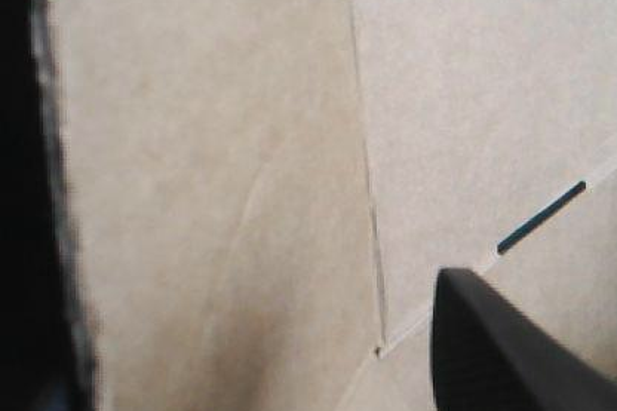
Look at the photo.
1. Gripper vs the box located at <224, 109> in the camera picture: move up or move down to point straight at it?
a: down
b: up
b
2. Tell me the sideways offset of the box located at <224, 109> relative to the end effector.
left by 10mm
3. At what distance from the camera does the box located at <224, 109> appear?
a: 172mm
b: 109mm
b
